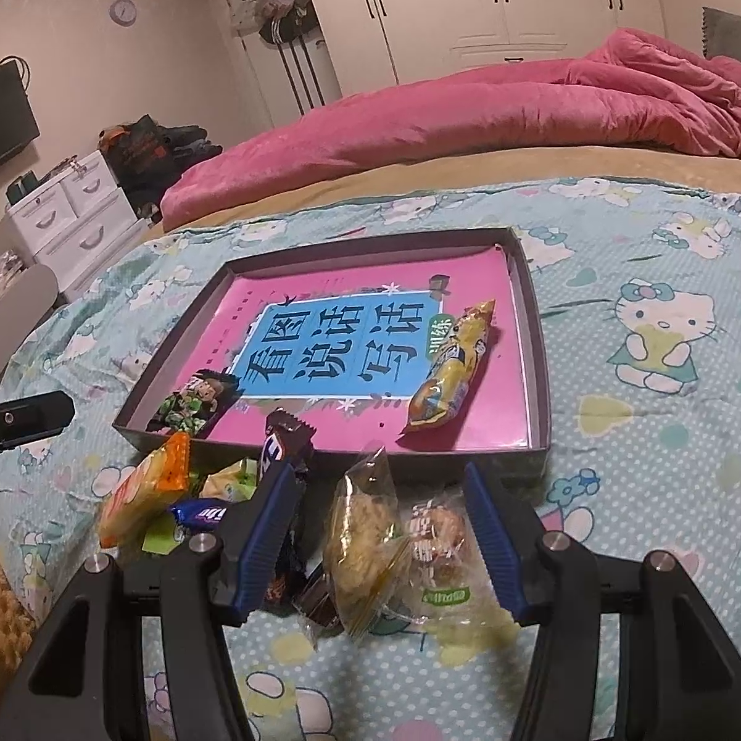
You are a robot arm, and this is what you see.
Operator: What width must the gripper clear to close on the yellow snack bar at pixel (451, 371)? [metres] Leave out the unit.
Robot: 0.026
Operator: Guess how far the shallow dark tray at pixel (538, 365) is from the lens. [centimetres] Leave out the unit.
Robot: 20.9
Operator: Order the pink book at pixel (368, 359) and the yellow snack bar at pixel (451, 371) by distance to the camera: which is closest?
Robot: yellow snack bar
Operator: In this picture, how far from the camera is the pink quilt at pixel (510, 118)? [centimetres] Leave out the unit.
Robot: 52.9
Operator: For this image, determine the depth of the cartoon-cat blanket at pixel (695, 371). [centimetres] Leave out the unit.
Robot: 19.0
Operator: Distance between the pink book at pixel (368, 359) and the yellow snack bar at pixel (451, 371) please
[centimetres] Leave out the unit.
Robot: 7.7
